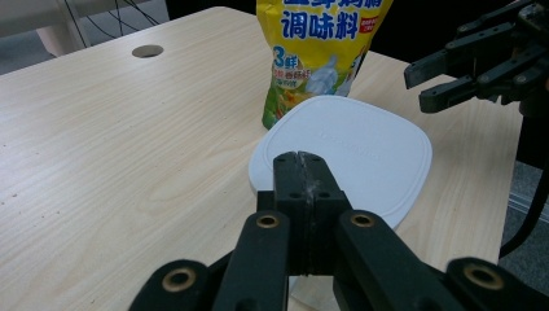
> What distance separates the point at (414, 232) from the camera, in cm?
23.5 centimeters
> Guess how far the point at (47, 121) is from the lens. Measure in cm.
31.6 centimeters
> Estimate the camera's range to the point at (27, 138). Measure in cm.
29.6 centimeters
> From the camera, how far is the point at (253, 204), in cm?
24.8 centimeters
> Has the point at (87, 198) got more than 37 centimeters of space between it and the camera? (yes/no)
No
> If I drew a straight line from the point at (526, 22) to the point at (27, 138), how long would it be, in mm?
476 millimeters
